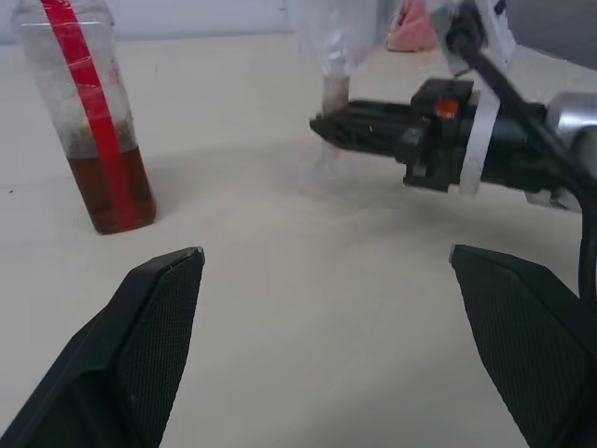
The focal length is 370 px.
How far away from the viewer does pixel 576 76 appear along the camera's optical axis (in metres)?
0.573

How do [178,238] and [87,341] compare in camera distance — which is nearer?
[87,341]

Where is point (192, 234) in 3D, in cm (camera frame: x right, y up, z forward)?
(-7.5, -0.6, 26.0)

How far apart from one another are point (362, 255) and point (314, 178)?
0.091 metres

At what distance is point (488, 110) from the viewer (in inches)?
7.63

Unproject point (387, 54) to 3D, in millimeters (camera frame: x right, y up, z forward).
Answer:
(146, 284, 604)

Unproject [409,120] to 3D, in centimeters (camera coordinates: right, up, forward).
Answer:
(6.4, 6.1, 21.3)

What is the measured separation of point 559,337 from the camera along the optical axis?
0.207 ft

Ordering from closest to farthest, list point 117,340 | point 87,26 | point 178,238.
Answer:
point 117,340 < point 87,26 < point 178,238

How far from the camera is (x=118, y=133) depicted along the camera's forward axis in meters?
0.218

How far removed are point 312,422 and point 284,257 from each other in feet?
0.353

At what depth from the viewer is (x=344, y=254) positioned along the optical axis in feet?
0.831

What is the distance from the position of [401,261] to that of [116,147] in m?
0.197

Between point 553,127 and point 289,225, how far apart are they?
0.555 feet

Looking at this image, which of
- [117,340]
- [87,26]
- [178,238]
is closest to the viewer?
[117,340]

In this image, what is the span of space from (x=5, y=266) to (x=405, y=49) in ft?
2.060

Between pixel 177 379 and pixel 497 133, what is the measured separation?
0.196 m

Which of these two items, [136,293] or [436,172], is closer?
[136,293]

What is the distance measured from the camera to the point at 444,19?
170 millimetres

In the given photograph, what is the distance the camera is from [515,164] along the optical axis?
20.0 centimetres

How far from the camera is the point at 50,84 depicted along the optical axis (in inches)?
7.47

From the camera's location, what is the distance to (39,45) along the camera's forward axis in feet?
0.586

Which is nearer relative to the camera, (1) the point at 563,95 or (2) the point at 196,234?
(1) the point at 563,95
